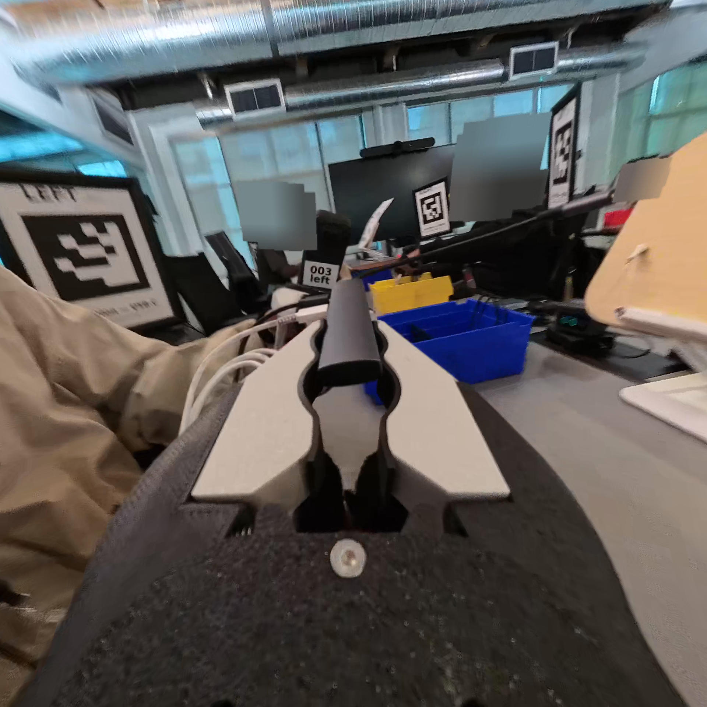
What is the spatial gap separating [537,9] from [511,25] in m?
1.093

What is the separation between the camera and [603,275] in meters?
0.407

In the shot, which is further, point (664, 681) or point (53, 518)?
point (53, 518)

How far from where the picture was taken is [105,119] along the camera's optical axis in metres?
3.531

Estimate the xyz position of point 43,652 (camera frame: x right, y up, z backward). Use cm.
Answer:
(-25.1, -24.2, -24.0)

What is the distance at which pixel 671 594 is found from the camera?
0.206m

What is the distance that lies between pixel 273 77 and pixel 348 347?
5495 millimetres

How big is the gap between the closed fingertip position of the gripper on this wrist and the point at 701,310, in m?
0.386

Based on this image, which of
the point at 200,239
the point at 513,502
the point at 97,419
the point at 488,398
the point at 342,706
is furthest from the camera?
the point at 200,239

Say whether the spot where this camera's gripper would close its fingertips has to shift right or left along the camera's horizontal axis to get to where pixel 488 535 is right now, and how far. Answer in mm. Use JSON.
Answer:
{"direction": "right", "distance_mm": 26}

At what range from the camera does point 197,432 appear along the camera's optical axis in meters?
0.077

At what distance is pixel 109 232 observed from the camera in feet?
1.923

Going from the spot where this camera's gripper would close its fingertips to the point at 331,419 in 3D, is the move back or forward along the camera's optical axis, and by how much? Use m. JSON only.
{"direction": "forward", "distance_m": 0.339}

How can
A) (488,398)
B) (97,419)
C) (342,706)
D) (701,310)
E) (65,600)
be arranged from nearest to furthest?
1. (342,706)
2. (65,600)
3. (701,310)
4. (97,419)
5. (488,398)

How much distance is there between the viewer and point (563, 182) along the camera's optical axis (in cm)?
86.9

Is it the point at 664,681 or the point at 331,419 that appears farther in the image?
the point at 331,419

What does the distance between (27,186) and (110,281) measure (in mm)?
175

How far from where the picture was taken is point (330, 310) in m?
0.144

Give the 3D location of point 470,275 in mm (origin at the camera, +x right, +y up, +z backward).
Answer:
(502, 333, -1275)

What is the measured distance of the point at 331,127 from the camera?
4.650 meters

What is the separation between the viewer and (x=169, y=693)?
0.122 feet

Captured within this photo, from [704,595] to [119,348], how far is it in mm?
626

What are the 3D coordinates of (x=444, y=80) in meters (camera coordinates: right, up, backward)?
(1.224, 3.667, -3.984)

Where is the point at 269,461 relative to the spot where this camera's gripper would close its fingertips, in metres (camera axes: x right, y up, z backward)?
(-0.019, -0.041, 0.082)

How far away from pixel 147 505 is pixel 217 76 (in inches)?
215.77

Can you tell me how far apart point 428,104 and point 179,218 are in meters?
4.304

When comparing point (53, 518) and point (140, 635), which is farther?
point (53, 518)
